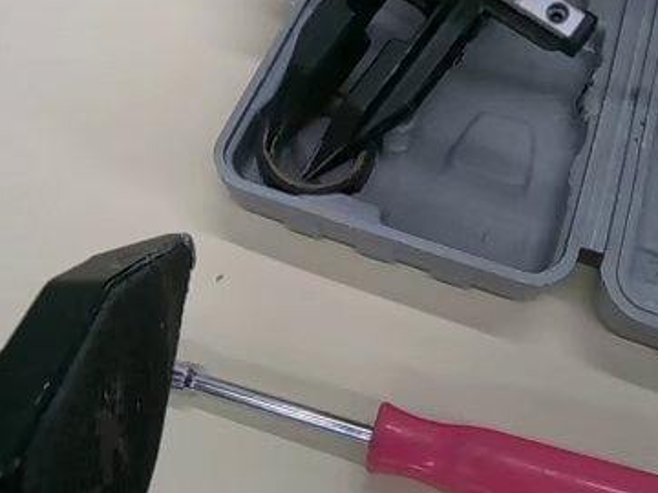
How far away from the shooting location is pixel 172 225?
0.783ft

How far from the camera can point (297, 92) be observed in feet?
0.737

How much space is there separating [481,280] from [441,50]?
72 millimetres

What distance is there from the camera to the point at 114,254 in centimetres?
9.0

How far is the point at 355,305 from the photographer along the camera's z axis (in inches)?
8.90

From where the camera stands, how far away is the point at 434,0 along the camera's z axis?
0.686 ft

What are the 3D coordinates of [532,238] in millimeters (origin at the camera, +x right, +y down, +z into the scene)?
(66, -3, 227)

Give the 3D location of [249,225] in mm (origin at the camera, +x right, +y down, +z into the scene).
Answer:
(-26, -7, 238)

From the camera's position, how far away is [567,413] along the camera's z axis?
210mm

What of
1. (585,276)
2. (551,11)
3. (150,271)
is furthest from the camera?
(585,276)

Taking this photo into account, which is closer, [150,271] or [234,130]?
[150,271]

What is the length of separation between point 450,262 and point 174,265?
0.130 m

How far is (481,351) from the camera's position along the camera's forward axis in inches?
8.61

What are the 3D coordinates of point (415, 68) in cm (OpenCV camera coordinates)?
(2.7, -5.6, 21.8)

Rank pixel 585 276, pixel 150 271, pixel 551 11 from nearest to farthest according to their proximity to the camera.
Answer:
pixel 150 271, pixel 551 11, pixel 585 276

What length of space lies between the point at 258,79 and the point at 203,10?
61mm

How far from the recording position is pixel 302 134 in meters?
0.239

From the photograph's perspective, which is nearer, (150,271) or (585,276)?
(150,271)

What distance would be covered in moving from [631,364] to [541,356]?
28 mm

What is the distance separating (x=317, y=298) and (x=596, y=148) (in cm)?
10.5

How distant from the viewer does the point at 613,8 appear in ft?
0.856

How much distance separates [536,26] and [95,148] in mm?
154
